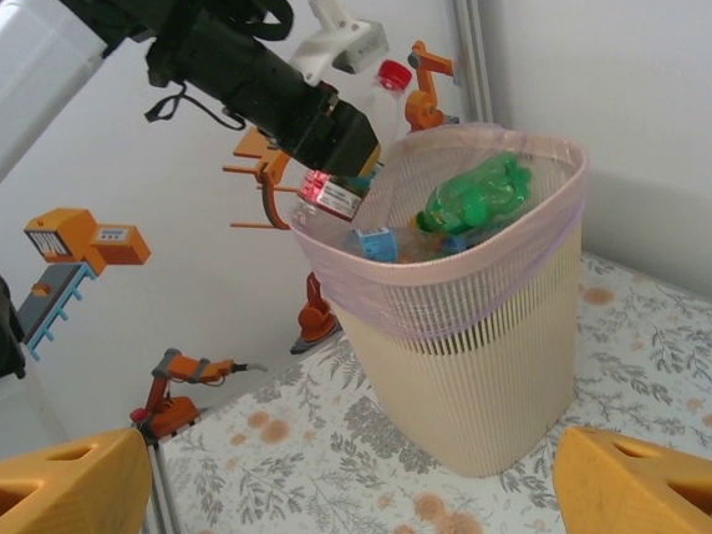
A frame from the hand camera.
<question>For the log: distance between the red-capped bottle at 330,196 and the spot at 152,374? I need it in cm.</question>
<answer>46.4cm</answer>
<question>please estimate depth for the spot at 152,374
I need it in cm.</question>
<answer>74.6cm</answer>
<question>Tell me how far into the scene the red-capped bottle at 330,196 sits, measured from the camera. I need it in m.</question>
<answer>0.468m</answer>
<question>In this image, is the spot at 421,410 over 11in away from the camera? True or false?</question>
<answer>True</answer>
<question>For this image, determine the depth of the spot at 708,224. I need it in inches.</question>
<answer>25.7in</answer>
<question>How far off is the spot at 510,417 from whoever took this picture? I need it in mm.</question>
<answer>478mm</answer>
